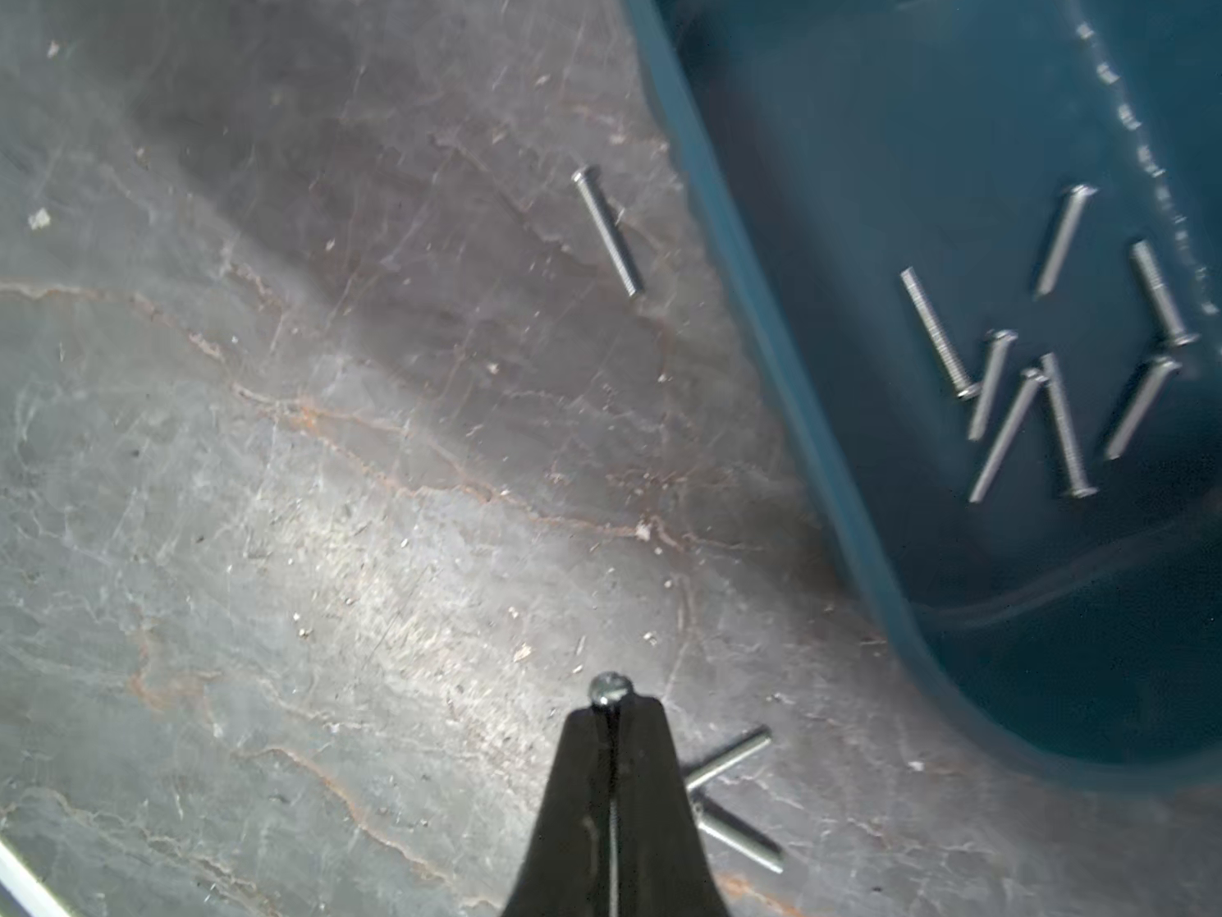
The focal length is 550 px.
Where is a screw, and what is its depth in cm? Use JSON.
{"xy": [965, 386], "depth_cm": 17.9}
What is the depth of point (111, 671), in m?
0.19
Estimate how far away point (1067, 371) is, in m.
0.18
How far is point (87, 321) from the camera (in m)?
0.20
